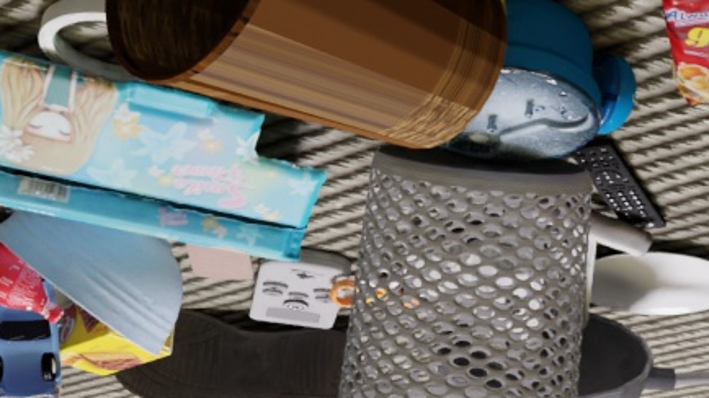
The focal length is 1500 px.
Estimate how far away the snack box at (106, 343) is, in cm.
125.4
